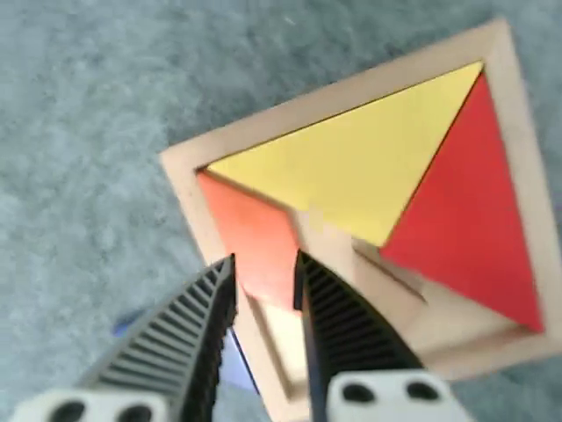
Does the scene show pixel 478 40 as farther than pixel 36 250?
No

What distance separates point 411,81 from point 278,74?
0.04 metres

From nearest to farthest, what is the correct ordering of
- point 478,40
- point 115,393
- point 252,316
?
1. point 115,393
2. point 478,40
3. point 252,316

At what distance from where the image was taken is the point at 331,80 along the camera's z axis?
135 mm

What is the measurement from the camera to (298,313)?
155 millimetres

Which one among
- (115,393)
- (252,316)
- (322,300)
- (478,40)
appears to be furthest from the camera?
(252,316)

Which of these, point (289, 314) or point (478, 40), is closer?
point (478, 40)

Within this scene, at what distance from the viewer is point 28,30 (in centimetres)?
13.7

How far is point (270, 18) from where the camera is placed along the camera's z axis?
0.430 ft

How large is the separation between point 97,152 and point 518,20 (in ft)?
0.49

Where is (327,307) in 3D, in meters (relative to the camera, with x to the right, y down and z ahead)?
(0.012, 0.024, 0.100)

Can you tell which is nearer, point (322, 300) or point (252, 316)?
point (322, 300)

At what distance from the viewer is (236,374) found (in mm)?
164

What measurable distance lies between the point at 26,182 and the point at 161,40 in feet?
0.24

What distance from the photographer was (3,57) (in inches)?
5.52

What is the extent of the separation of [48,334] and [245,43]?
0.14m

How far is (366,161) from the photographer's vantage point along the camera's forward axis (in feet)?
0.44

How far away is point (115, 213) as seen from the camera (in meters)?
0.15

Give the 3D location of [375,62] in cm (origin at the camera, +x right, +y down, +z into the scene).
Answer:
(3.2, -4.9, 13.2)

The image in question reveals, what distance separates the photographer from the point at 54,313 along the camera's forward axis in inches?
6.40

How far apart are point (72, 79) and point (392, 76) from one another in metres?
0.11

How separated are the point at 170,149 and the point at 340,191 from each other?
0.197 feet

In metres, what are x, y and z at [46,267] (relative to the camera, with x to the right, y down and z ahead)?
(-0.092, 0.023, 0.158)
